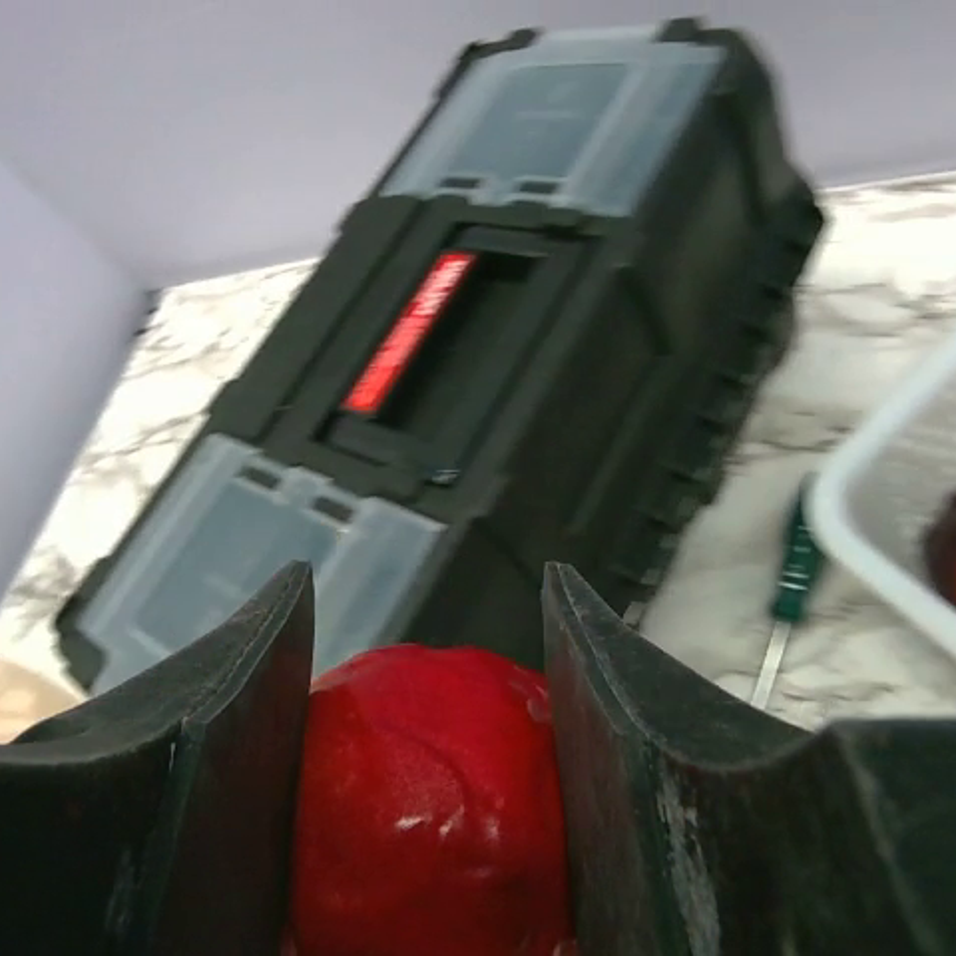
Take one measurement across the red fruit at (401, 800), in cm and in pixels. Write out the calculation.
Actual size: about 3.8 cm
Edge pixels: (299, 800), (560, 800)
Size in pixels = 560 - 299 = 261 px
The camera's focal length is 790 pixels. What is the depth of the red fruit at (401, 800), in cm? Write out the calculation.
Depth = focal length * actual size / size in pixels = 790 * 3.8 / 261 = 11.5 cm
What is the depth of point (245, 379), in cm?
37.0
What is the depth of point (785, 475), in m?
0.459
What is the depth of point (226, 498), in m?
0.334
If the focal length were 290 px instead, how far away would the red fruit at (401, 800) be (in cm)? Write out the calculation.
Depth = focal length * actual size / size in pixels = 290 * 3.8 / 261 = 4.2 cm
